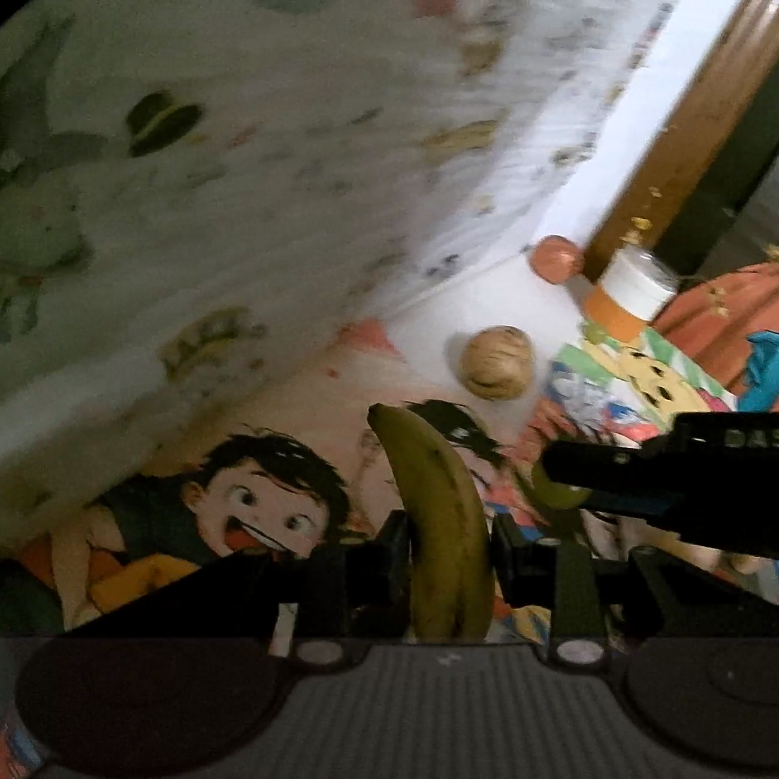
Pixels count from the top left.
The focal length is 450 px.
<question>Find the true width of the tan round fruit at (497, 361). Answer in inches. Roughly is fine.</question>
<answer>2 inches</answer>
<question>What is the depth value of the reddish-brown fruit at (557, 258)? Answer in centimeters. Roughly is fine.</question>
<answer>52 centimeters</answer>
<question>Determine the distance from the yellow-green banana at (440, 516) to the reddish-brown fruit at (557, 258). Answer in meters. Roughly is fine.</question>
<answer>0.47 meters</answer>
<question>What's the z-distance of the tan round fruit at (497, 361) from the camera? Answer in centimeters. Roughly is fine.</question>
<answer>29 centimeters</answer>
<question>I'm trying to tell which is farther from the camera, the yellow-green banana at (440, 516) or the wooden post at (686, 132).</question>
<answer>The wooden post</answer>
